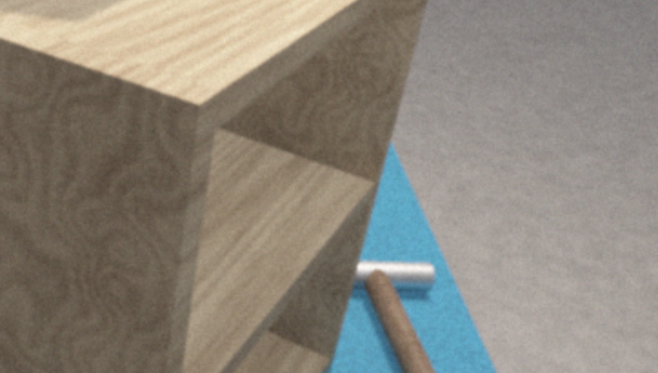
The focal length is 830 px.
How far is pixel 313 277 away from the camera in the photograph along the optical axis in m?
0.668

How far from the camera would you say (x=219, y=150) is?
61.3 centimetres

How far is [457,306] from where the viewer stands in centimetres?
82.4

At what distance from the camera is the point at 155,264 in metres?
0.315

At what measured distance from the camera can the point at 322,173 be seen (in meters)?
0.611

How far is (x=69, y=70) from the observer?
29.2 centimetres
